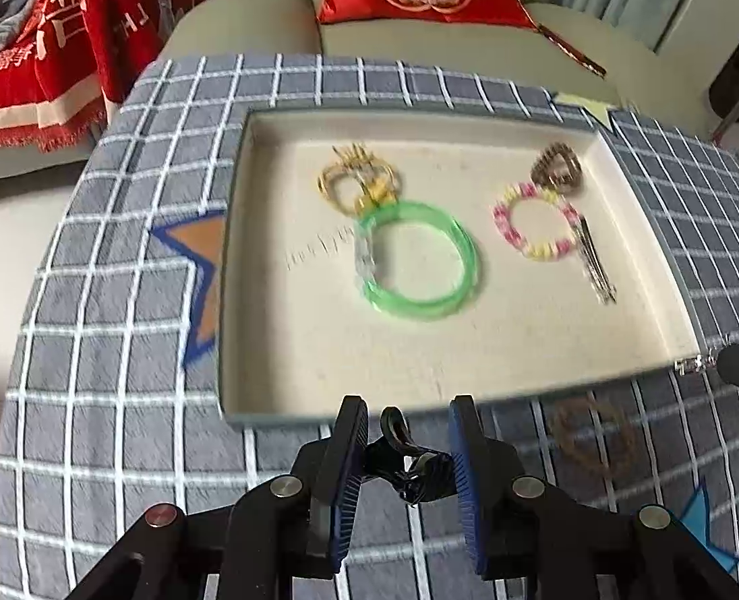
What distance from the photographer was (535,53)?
1.922 feet

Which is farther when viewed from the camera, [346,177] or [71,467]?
[346,177]

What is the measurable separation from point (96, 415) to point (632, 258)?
0.383 m

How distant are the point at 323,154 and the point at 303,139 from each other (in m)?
0.022

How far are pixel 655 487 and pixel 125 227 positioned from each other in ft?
1.283

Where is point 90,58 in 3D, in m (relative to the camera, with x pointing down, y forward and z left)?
(-0.442, 0.545, 0.533)

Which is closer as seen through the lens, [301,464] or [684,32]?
[301,464]

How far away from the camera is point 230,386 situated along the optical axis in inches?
7.37

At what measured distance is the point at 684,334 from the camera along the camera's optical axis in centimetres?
22.6

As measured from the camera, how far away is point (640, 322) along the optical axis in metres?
0.250

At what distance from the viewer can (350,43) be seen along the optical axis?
580 mm

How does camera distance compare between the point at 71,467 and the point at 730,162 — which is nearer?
the point at 71,467

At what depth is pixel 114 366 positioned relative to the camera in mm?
209

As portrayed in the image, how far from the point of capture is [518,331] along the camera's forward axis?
23.6cm

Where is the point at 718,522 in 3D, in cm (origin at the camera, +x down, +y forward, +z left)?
(15.9, 18.2, -23.9)

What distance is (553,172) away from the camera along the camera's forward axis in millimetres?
299

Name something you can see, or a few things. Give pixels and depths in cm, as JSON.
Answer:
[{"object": "black clip", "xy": [409, 461], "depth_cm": 12.5}]

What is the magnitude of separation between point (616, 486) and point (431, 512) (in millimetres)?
115
